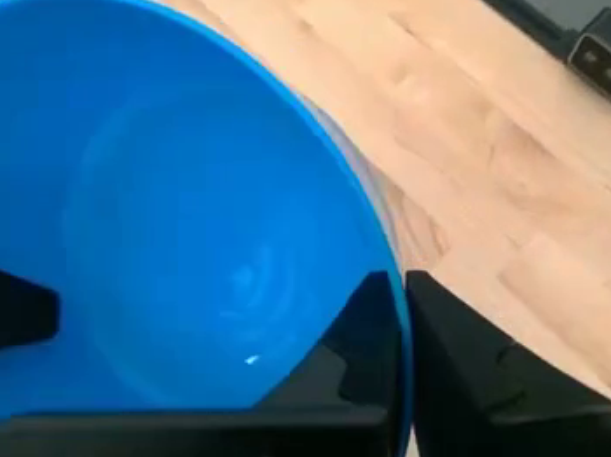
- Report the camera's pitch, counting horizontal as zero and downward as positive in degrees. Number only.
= 73
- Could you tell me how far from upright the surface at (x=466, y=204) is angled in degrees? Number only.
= 90
